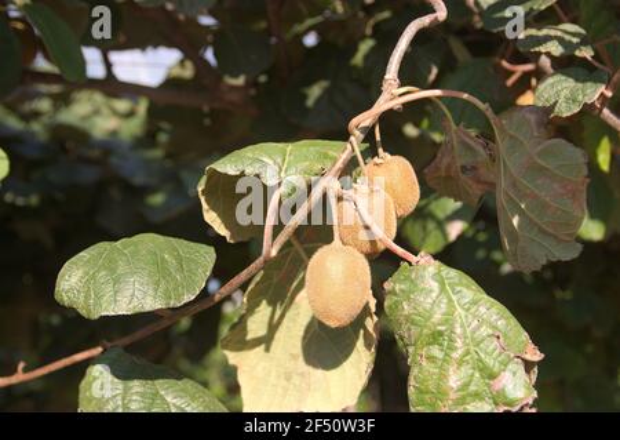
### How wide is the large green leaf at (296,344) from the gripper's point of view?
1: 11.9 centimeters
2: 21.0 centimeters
1

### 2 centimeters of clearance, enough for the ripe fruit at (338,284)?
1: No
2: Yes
1

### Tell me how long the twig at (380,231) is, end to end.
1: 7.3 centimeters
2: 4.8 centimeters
1

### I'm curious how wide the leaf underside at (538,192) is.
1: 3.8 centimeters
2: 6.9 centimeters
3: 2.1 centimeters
2

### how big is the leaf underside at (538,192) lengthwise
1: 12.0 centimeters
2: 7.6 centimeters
1

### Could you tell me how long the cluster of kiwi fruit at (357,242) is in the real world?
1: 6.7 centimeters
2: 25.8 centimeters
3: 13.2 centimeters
3

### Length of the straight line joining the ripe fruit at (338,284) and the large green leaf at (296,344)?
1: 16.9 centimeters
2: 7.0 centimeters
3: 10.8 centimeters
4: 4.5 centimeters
1

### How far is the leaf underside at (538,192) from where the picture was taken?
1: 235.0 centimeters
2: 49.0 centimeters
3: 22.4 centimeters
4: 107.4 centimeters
4

